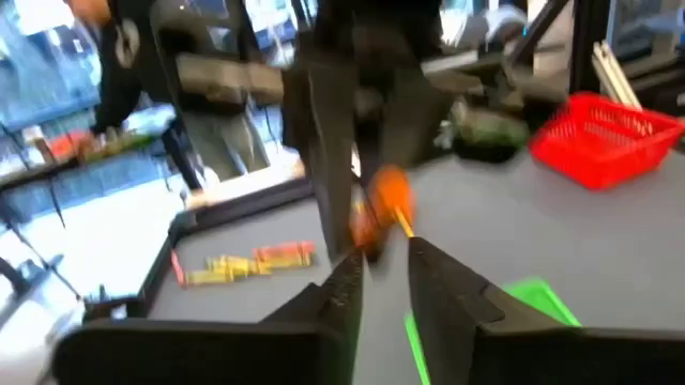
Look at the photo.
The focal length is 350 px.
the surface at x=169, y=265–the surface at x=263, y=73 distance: 0.46m
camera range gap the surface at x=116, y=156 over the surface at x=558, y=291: 1.31m
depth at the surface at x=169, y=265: 0.53m
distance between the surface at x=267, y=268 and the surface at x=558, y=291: 0.33m
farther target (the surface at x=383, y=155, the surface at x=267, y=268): the surface at x=267, y=268
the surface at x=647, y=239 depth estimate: 0.34m
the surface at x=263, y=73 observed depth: 0.16m
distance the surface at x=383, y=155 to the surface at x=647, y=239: 0.36m
